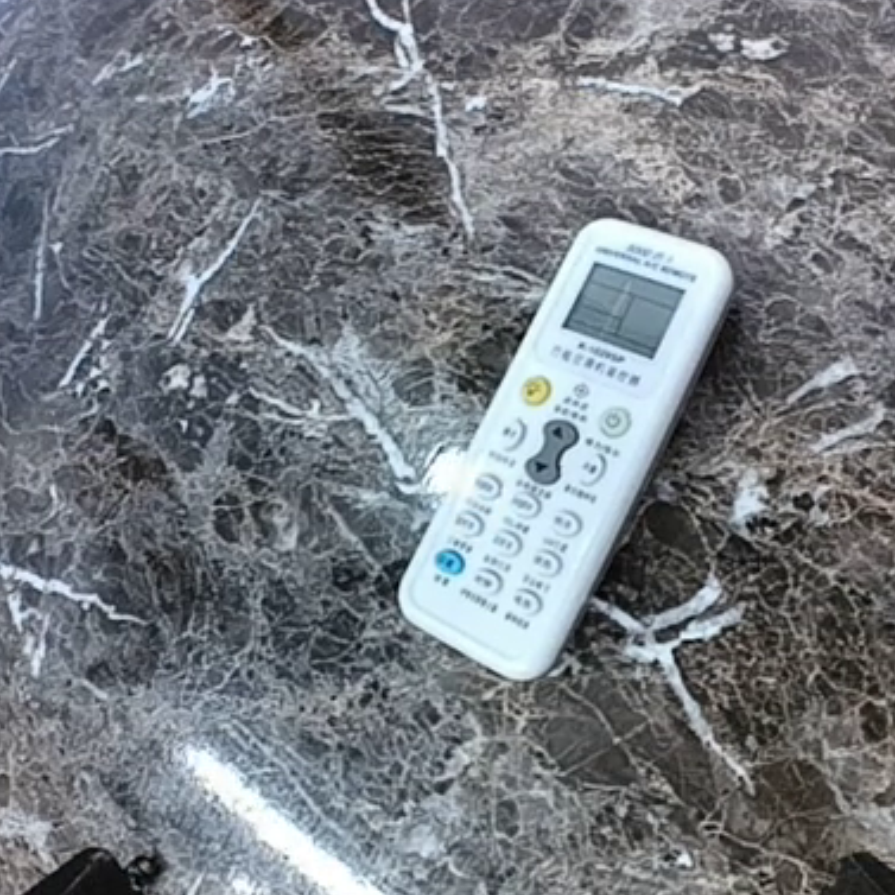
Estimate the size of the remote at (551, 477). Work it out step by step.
Physical size ≈ 13.0 cm
Endpoints: (463, 654), (671, 238)
Apparent size = √((671 - 463)² + (654 - 238)²) = 465 px
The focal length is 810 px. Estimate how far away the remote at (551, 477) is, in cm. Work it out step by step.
Depth = focal length × physical size / apparent size = 810 × 13.0 / 465 = 22.6 cm
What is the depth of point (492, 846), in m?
0.221
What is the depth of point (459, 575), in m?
0.220
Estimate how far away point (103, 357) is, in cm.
33.7
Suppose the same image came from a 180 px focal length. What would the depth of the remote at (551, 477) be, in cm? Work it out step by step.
Depth = focal length × physical size / apparent size = 180 × 13.0 / 465 = 5.0 cm
